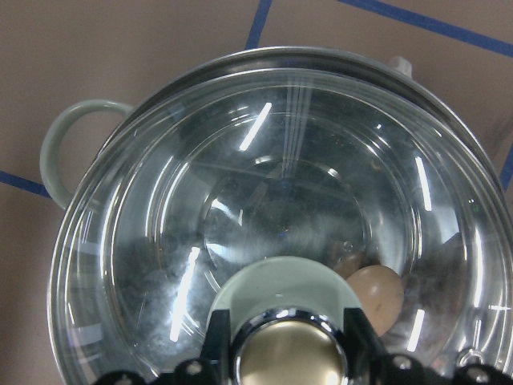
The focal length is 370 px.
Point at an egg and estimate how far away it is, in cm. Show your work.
Location: (377, 285)
Opposite edges: (366, 267), (395, 320)
Apparent size = sqrt((395 - 366)^2 + (320 - 267)^2) = 60 px
Actual size ≈ 3.8 cm
Depth = focal length * actual size / apparent size = 370 * 3.8 / 60 = 23.4 cm
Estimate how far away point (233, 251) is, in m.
0.271
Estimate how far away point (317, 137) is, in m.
0.216
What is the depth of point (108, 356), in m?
0.207
